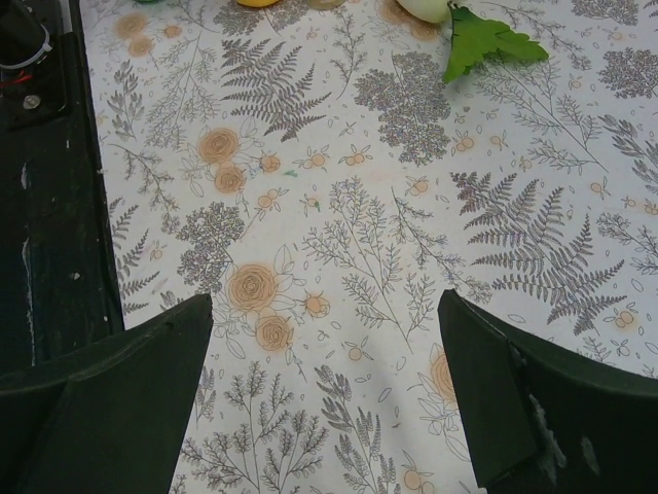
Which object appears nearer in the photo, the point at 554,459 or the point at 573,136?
the point at 554,459

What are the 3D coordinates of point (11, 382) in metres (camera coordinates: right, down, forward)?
(-0.056, 0.023, 0.071)

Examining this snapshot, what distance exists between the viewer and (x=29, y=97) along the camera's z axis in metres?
0.42

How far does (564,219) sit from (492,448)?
0.883 ft

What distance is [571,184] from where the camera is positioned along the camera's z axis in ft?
1.07

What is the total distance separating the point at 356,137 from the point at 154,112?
20.7 cm

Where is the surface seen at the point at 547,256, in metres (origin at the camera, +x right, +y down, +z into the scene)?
(0.167, 0.004, 0.307)

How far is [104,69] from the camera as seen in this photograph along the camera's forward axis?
43.6 centimetres

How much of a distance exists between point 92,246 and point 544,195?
1.277ft

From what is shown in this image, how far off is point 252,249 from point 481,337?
252mm

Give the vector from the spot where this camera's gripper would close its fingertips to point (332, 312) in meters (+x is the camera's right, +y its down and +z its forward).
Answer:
(0.004, 0.027, 0.161)

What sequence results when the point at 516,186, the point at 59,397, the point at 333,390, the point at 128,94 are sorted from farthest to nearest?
the point at 128,94
the point at 516,186
the point at 333,390
the point at 59,397

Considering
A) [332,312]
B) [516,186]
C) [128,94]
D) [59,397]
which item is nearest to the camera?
[59,397]

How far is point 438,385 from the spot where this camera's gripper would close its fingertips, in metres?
0.17

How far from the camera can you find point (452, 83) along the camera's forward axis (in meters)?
0.38

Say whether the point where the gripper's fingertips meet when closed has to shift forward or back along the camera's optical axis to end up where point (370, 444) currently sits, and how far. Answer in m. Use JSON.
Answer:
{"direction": "forward", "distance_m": 0.124}

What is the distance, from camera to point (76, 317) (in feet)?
1.10

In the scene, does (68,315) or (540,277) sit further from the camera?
(68,315)

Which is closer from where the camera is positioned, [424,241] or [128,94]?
[424,241]

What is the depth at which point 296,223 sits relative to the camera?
0.34 meters

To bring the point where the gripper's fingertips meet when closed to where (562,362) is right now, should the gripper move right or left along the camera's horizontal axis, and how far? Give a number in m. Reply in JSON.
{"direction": "right", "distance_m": 0.050}

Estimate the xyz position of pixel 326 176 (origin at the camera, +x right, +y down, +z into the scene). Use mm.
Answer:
(-3, -66, 354)

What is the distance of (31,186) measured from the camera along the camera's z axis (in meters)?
0.39

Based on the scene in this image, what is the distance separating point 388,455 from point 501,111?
11.81 inches

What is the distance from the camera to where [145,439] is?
9.6cm

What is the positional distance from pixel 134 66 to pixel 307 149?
0.752 feet

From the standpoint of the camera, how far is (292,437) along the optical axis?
0.918 feet
